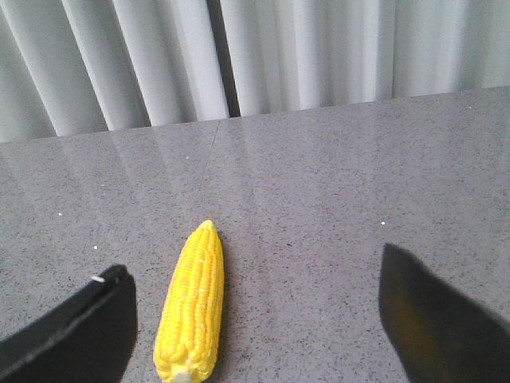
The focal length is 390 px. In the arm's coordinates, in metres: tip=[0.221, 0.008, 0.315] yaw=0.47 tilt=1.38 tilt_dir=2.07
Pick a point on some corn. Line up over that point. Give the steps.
Corn: pixel (195, 303)
Spot straight below the gripper: below the picture
Error right in the picture ≈ -0.077 m
Error up in the picture ≈ 0.138 m
Picture right, in the arm's axes = (cos(yaw), sin(yaw)) = (cos(0.47), sin(0.47)) = (0.892, 0.453)
Picture up, in the arm's axes = (-sin(yaw), cos(yaw)) = (-0.453, 0.892)
Move = error right · picture right + error up · picture up = -0.077 · (0.892, 0.453) + 0.138 · (-0.453, 0.892) = (-0.131, 0.088) m
Goal = tip + move = (0.221, 0.008) + (-0.131, 0.088) = (0.090, 0.096) m
Length of the move = √((-0.131)² + 0.088²) = 0.158 m
Lined up already (within 0.02 m)? 0.158 ≥ 0.02, so no
